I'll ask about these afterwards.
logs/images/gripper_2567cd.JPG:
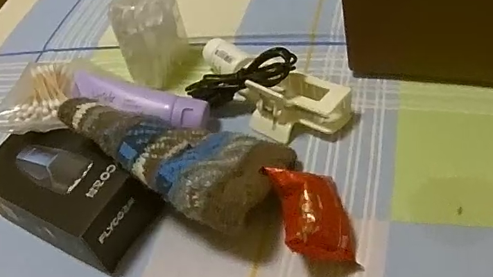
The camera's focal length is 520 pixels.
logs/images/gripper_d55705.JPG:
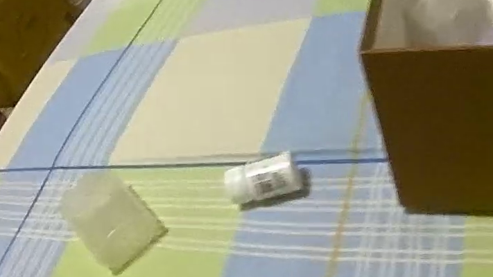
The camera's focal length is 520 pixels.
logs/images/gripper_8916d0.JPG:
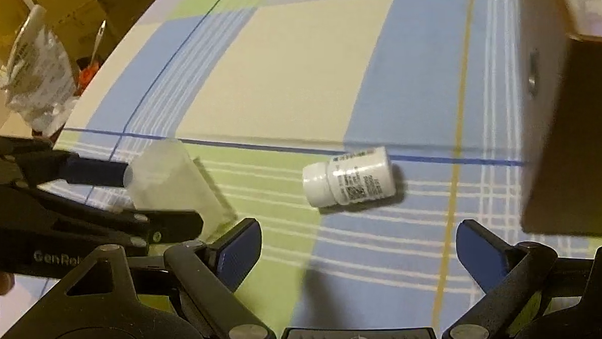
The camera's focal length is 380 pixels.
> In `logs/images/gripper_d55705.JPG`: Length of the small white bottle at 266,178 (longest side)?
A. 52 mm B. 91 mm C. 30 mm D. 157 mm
A
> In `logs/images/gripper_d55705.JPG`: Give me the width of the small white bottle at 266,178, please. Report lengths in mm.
28 mm
